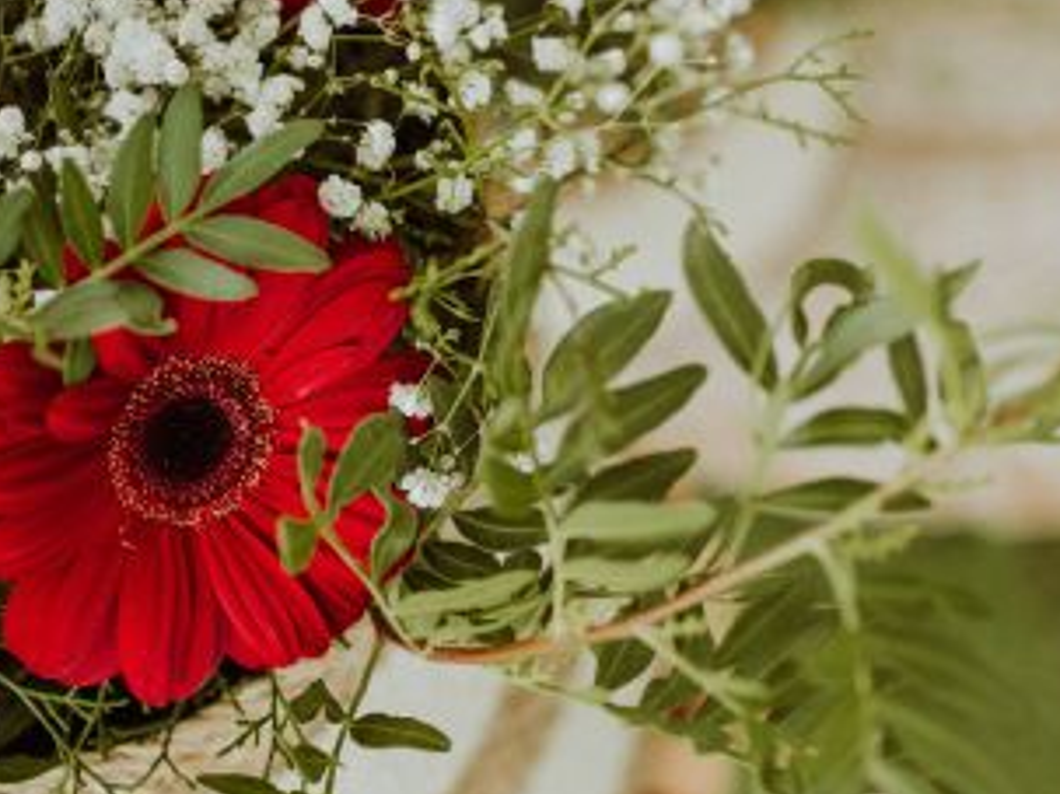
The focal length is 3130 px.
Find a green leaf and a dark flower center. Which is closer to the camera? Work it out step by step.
Green leaf: pixel (519, 292), depth: about 57.1 cm
Dark flower center: pixel (190, 442), depth: about 64.2 cm
Comparison: 57.1 < 64.2
Closer: green leaf
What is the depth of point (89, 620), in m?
0.618
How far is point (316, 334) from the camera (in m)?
0.630
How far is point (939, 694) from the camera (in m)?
0.583
